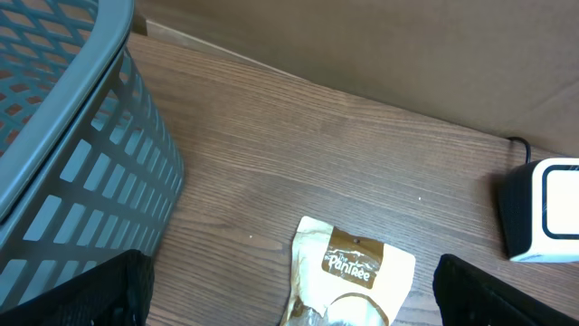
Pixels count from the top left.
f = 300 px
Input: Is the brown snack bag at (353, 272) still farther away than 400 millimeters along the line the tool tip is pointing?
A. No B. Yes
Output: A
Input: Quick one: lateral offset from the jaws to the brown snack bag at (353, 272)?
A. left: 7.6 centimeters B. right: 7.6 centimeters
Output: B
